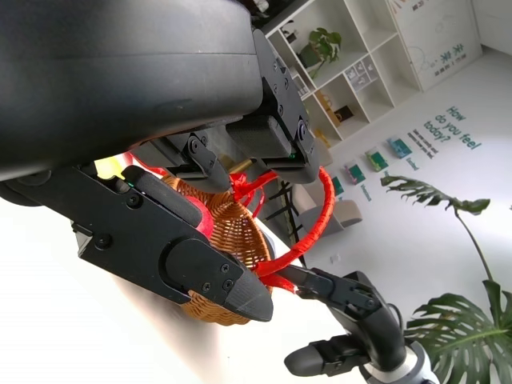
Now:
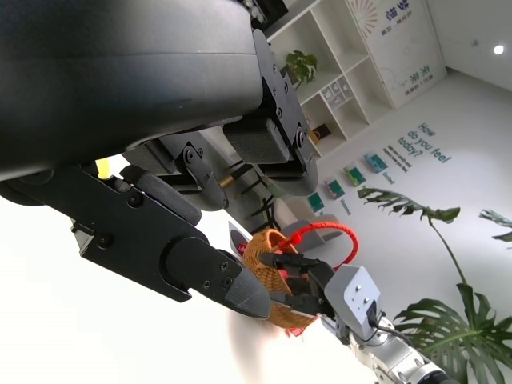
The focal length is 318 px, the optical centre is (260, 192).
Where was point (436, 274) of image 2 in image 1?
[458, 266]
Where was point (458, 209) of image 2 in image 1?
[487, 200]
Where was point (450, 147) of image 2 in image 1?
[480, 133]
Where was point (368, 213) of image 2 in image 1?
[390, 201]
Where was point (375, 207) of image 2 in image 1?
[398, 196]
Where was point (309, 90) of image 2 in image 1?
[332, 70]
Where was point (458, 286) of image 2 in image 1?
[484, 282]
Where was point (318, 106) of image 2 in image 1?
[340, 87]
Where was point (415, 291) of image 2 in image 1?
[436, 285]
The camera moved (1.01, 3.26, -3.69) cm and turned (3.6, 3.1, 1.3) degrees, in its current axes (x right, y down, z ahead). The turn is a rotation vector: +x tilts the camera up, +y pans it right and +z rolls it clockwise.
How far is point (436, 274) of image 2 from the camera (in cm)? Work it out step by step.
Same point in image 1: (458, 266)
Lens distortion: small
Without the rotation = (458, 266) rotated by (-3.6, -3.1, -1.3) degrees = (440, 280)
Parallax in y = 280 − 274 = 6 px, too small to triangulate
Depth ≈ 255.8 cm
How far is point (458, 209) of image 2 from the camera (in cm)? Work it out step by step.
Same point in image 1: (487, 200)
Lens distortion: small
Without the rotation = (487, 200) rotated by (-3.6, -3.1, -1.3) degrees = (463, 215)
Parallax in y = 215 − 209 = 6 px, too small to triangulate
Depth ≈ 184.7 cm
